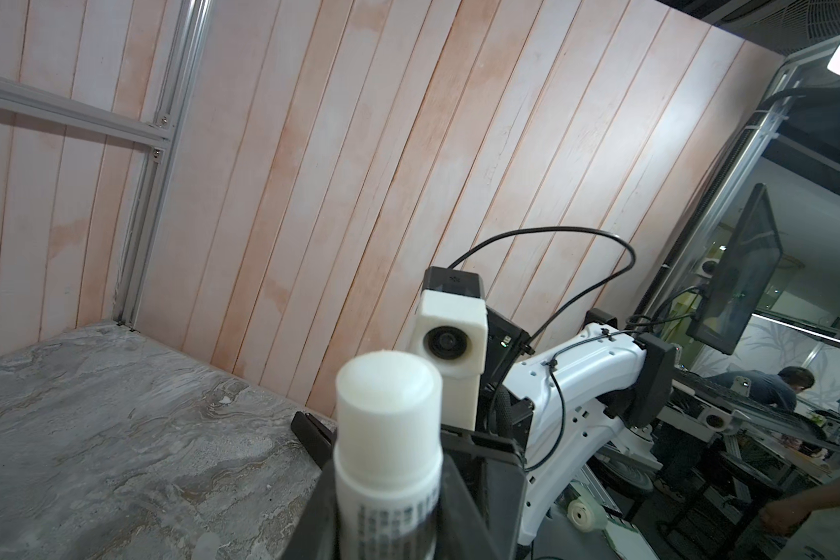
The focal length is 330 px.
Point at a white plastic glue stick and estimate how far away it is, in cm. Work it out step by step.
Pixel: (387, 450)
Opposite edges: (333, 461), (441, 461)
Apparent size = 441 − 333 = 108 px
Physical size ≈ 2.4 cm
Depth = focal length × physical size ÷ apparent size = 330 × 2.4 ÷ 108 = 7.3 cm
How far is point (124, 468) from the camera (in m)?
0.45
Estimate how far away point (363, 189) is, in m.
0.70
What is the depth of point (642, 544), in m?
0.76
